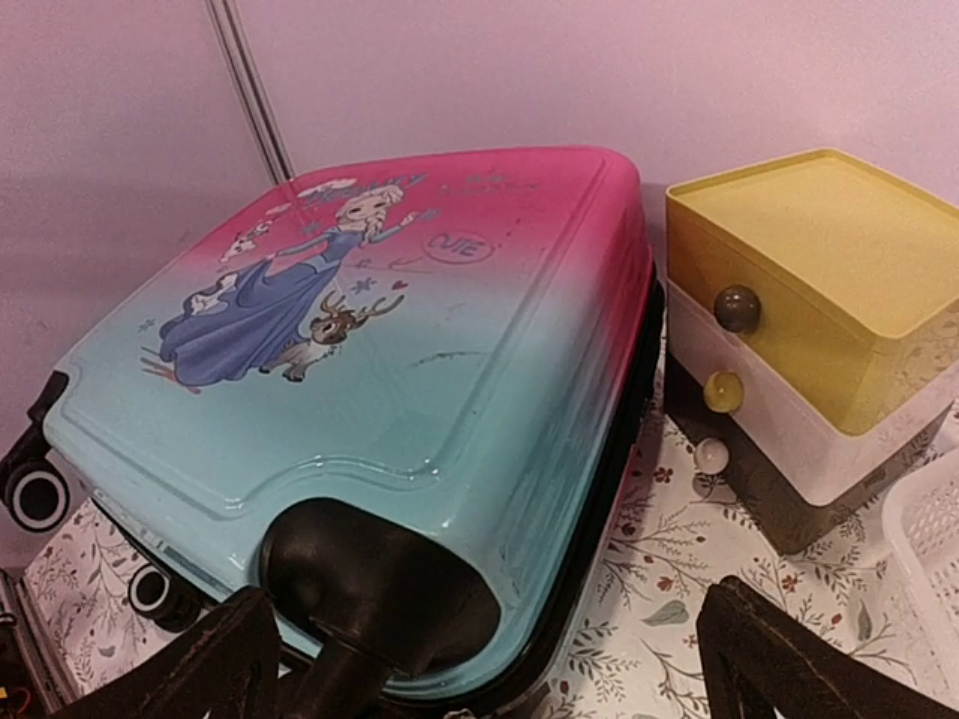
<question>Where's the black caster wheel @ [45, 498] relative to the claw, left or right?</question>
<answer>Confirmed: left.</answer>
<question>i need the depth for the black caster wheel @ [45, 498]
Report lengths in centimeters.</question>
<answer>Roughly 26.4 cm.</answer>
